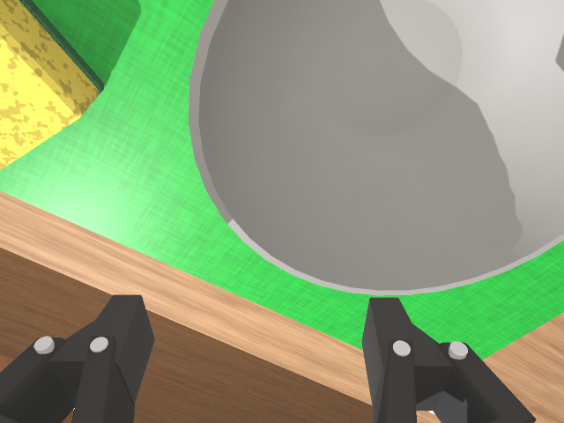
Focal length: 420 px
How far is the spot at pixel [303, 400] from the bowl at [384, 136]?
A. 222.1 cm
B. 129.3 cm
A.

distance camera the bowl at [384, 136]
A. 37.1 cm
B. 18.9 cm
B.

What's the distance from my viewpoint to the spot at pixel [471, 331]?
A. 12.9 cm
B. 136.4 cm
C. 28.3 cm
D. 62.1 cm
C.

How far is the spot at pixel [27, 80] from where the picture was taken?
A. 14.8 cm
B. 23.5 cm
A.

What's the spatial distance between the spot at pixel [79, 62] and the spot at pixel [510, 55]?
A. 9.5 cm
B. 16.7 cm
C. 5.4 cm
B.

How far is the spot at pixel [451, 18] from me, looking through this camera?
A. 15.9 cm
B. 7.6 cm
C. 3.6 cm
A.

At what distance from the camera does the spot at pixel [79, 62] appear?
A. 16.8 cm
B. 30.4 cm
A.

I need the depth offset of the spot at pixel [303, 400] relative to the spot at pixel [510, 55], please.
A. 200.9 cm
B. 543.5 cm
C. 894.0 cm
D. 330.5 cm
A.

